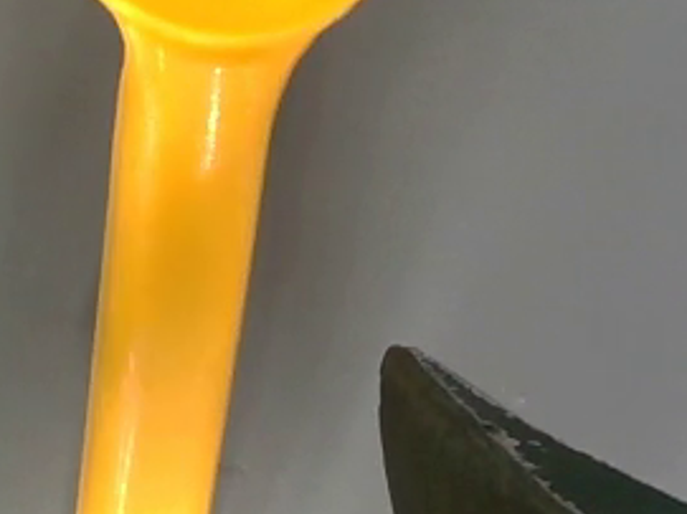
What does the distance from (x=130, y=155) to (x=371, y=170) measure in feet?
0.191

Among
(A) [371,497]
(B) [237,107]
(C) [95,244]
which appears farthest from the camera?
(A) [371,497]

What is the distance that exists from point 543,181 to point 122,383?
0.302ft

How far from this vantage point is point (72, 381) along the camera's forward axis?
0.185 metres

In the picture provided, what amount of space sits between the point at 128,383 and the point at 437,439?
57mm

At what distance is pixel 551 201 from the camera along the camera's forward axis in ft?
0.659

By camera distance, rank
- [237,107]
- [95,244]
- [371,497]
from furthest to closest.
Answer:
[371,497] > [95,244] > [237,107]

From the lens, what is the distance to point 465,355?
0.668 ft

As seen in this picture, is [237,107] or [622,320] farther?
[622,320]

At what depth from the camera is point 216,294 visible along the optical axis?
0.153 m

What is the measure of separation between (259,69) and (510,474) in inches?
2.68

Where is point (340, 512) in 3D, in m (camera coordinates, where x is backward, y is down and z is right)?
(-0.205, 0.052, -0.001)

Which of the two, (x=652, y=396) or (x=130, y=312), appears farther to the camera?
(x=652, y=396)

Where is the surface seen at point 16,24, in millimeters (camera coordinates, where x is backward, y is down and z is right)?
(-169, -41, -58)

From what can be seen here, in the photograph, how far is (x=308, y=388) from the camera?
0.197m

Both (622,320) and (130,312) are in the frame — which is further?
(622,320)

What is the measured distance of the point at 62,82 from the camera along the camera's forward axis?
173 mm

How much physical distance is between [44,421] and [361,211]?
7.3cm

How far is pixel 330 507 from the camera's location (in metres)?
0.204

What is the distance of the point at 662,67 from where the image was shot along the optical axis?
200 millimetres

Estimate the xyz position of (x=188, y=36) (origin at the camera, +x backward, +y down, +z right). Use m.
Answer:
(-0.134, -0.030, -0.021)

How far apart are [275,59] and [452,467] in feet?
0.202

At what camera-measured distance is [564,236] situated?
203 mm
